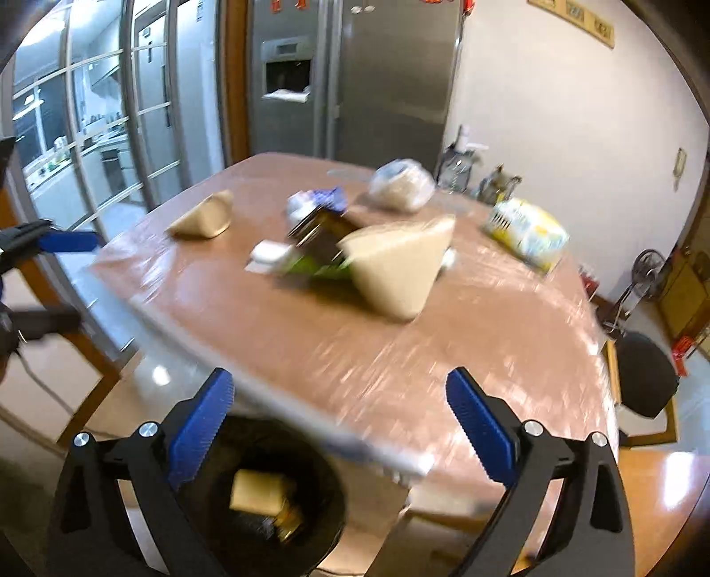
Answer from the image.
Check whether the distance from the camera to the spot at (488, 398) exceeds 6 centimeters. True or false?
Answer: True
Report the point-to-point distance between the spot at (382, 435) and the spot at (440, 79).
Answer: Somewhere around 106 centimeters.
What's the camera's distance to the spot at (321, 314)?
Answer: Around 24 centimeters.
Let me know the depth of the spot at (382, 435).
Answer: 17 centimeters from the camera.
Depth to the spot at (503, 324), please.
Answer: The camera is 24 centimeters from the spot at (503, 324).
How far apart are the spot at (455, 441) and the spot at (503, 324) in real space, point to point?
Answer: approx 14 centimeters
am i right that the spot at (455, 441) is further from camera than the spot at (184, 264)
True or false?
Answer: False
